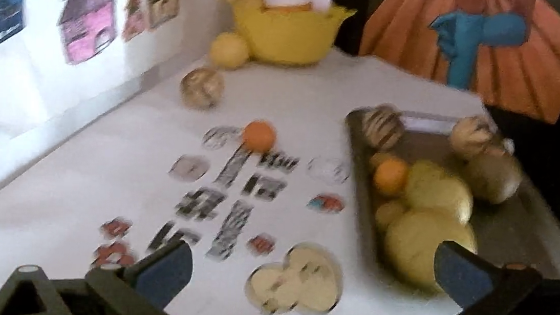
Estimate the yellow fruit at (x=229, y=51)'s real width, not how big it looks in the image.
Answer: 6.1 centimetres
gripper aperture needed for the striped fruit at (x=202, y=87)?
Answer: 5.4 centimetres
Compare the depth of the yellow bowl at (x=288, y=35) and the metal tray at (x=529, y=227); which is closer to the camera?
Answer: the metal tray
